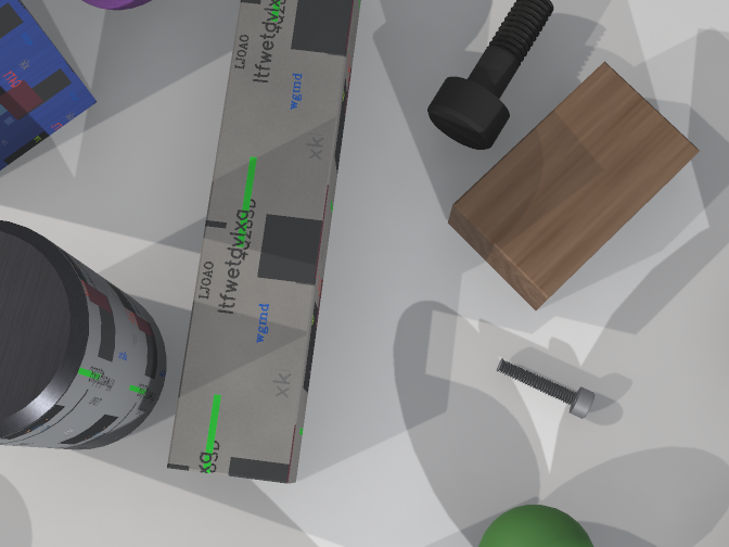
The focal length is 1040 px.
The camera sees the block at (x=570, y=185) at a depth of 397mm.
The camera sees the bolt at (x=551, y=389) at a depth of 406mm.
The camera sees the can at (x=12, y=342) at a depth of 298mm.
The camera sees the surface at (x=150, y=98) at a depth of 440mm.
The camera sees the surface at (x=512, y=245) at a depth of 393mm.
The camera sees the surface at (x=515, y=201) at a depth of 396mm.
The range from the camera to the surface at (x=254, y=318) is 383mm.
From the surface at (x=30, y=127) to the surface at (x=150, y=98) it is 51mm.
